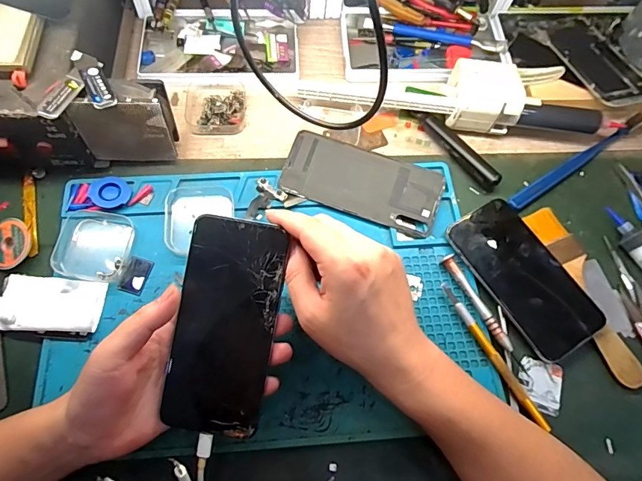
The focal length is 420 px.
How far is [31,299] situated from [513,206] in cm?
44.8

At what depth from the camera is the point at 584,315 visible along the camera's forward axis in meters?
0.382

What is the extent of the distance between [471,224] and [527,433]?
18.1cm

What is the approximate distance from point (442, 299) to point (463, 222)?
75mm

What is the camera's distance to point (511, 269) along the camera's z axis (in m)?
0.390

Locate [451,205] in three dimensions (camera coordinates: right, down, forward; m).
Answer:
(0.125, -0.034, 0.419)

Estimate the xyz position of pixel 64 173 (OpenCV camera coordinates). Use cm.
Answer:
(-25.2, -6.6, 39.4)

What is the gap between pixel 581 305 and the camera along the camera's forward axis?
1.260 feet

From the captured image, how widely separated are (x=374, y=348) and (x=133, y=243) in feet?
0.776

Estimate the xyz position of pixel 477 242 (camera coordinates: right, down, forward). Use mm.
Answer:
(142, 2, 395)

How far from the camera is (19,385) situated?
0.320 meters

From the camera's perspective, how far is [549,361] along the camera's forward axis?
1.221ft

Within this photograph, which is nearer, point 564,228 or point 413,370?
point 413,370

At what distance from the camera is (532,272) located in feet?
1.285

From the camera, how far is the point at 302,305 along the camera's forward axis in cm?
29.0

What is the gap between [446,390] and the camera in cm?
28.7

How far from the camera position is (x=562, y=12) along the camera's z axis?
0.532m

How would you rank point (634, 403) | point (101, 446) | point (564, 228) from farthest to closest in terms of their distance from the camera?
point (564, 228) > point (634, 403) > point (101, 446)

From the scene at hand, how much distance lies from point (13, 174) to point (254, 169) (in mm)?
231

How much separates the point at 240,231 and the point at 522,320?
259 mm

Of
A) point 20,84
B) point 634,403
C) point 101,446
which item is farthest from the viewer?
point 634,403

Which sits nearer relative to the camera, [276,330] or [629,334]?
[276,330]

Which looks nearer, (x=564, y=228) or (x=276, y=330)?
(x=276, y=330)
